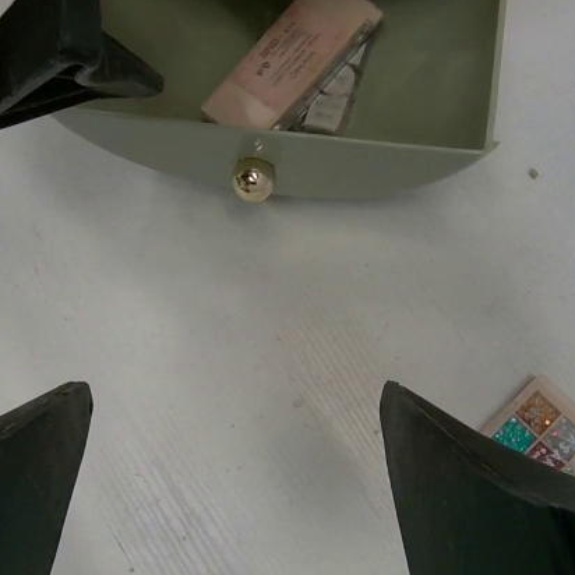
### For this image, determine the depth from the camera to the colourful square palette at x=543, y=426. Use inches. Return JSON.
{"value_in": 11.7}

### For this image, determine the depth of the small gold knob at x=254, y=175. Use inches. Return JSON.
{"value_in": 10.9}

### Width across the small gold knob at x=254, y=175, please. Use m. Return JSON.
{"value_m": 0.021}

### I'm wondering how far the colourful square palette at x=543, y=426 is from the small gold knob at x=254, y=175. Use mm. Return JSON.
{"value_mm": 206}

